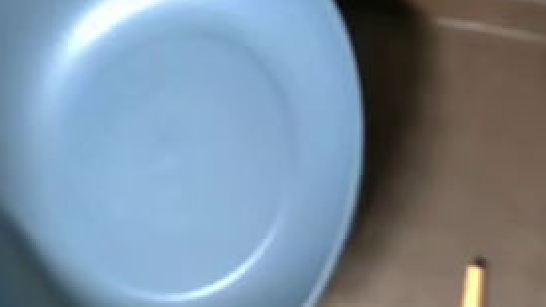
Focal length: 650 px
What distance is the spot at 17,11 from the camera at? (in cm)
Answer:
28.9 cm.
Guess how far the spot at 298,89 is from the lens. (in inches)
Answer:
10.3 in.
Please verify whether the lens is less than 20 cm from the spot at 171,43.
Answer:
Nope.
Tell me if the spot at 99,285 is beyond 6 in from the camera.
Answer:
Yep.
